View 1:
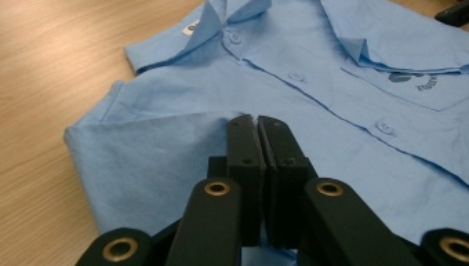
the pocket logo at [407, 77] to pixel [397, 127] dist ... 6.7 cm
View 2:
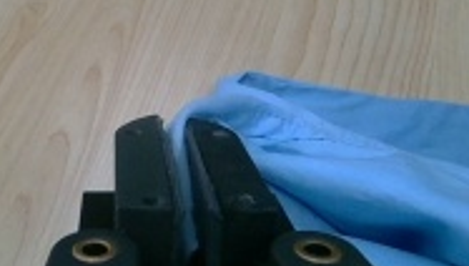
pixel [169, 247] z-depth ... 7.8 cm
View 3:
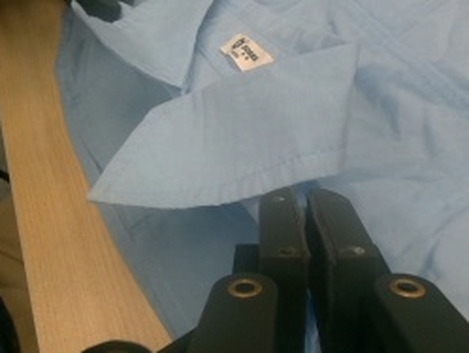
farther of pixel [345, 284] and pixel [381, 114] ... Pixel [381, 114]
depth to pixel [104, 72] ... 23.9 cm
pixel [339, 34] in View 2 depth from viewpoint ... 33.3 cm
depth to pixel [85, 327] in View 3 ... 15.9 cm
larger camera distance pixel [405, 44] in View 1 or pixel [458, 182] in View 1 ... Pixel [405, 44] in View 1
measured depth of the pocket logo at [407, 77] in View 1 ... 26.4 cm
